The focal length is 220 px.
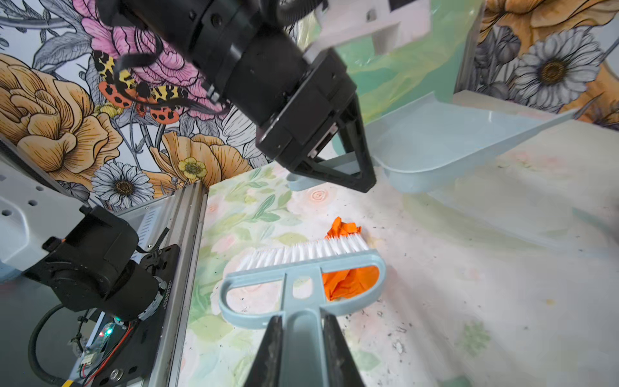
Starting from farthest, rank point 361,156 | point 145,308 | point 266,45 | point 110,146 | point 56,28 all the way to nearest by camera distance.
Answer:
point 110,146
point 56,28
point 145,308
point 361,156
point 266,45

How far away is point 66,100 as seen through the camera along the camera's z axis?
41.3cm

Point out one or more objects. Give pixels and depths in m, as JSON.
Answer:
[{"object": "grey hand brush", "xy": [301, 268], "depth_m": 0.120}]

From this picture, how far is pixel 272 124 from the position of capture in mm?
121

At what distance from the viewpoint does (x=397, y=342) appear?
0.714 ft

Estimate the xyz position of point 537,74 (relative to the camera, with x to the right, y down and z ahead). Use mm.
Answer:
(460, -240, 427)

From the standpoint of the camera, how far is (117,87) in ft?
1.383

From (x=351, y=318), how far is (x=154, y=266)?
32.8 cm

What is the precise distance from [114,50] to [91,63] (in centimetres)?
4.9

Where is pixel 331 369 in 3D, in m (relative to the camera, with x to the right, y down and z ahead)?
(0.008, 0.044, 0.062)

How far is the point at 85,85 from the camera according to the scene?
40.8 cm

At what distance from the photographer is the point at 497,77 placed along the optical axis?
0.498 metres

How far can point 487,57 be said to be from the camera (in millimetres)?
506

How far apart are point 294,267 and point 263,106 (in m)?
0.094

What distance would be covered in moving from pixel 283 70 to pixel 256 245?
278 mm

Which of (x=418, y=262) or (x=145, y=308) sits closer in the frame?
(x=418, y=262)

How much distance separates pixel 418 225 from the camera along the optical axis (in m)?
0.307

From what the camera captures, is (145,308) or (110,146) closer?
(145,308)
